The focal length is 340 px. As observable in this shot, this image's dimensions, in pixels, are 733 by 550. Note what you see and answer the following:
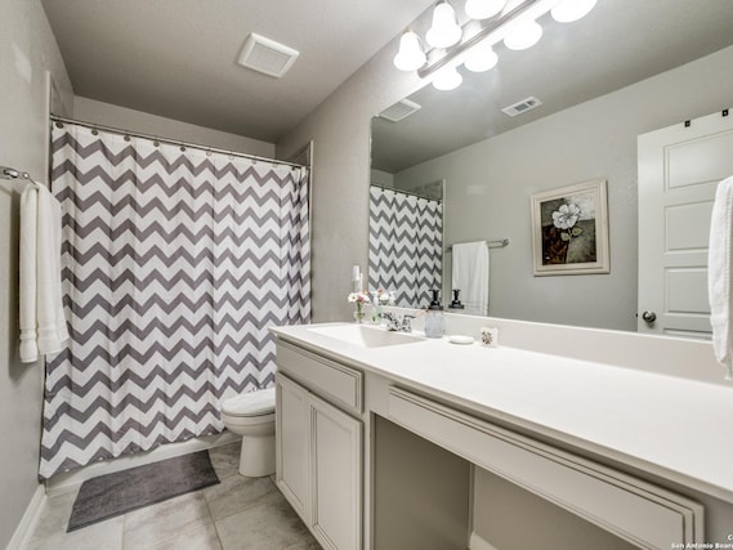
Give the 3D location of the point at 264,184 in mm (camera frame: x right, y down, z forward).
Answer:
(-724, -642, 2402)

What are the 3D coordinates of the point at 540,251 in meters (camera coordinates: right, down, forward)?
(0.64, -0.08, 1.22)

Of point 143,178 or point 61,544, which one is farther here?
point 143,178

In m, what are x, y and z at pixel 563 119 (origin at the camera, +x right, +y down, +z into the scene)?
(0.68, -0.54, 1.16)

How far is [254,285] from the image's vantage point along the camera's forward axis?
2.35 metres

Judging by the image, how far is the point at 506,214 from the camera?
133 cm

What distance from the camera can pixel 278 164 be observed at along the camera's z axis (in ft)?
8.10

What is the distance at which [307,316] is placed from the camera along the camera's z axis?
251cm

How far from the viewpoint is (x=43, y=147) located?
1.71 metres

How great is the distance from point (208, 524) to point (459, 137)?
208cm

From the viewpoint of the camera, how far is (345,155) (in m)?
2.15

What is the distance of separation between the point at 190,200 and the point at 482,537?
7.73 ft

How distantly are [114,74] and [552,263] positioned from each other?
2.75 meters

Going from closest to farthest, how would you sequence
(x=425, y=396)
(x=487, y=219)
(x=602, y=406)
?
1. (x=602, y=406)
2. (x=425, y=396)
3. (x=487, y=219)

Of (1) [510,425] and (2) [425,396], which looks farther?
(2) [425,396]

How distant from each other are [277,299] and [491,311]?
1574 mm

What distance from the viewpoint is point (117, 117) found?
8.38ft

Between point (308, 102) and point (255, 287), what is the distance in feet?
4.57

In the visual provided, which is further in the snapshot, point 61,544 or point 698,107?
point 61,544

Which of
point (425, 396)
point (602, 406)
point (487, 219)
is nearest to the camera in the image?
point (602, 406)

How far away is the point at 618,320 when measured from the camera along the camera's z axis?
1.01m

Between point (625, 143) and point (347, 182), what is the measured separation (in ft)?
4.79

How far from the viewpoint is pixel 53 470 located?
1.73 meters
